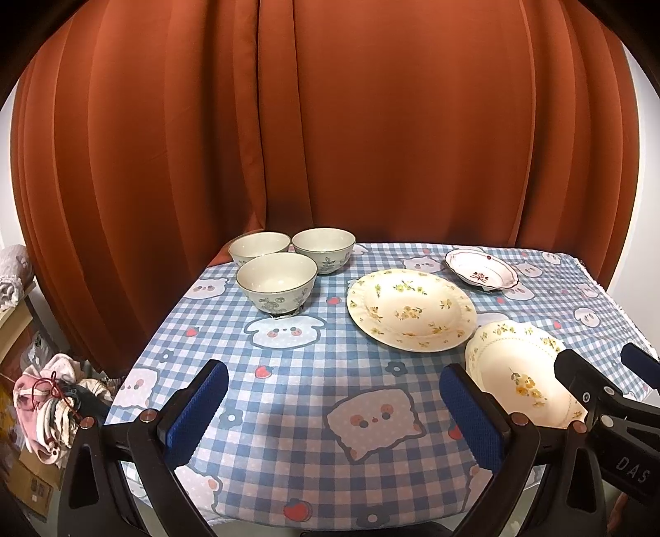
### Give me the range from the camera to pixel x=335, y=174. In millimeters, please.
about 545 mm

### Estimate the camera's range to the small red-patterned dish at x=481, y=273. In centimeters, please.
about 51.3 cm

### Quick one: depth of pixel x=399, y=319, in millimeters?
about 388 mm

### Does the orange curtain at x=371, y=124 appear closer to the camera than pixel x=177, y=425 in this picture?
no

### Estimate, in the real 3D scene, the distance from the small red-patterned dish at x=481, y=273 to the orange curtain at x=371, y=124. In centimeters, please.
about 41.6 cm

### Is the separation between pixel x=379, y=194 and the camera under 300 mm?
no

